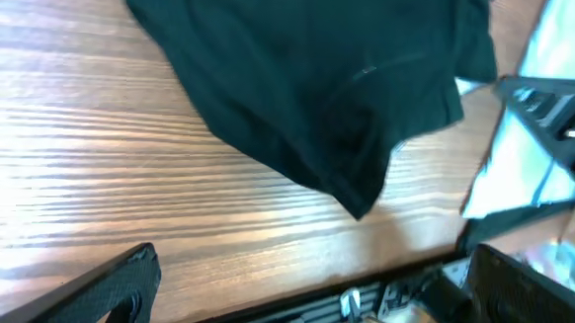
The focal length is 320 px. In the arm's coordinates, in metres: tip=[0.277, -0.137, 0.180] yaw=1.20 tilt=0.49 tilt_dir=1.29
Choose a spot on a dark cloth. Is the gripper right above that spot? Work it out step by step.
Dark cloth: at (319, 52)
Going straight down, the gripper lands at: (201, 102)
Error right in the image ≈ 0.106 m
Error up in the image ≈ 0.031 m
Image right, in the arm's axes = (cos(yaw), sin(yaw)) = (cos(1.20), sin(1.20)) = (0.362, 0.932)
Image up, in the arm's axes = (-sin(yaw), cos(yaw)) = (-0.932, 0.362)
Move = error right × image right + error up × image up = 0.106 × (0.362, 0.932) + 0.031 × (-0.932, 0.362) = (0.009, 0.110) m
Goal = tip + move = (0.277, -0.137) + (0.009, 0.110) = (0.286, -0.027) m
Distance to move = √(0.009² + 0.110²) = 0.110 m
Lined up (within 0.02 m)? 0.110 ≥ 0.02, so no
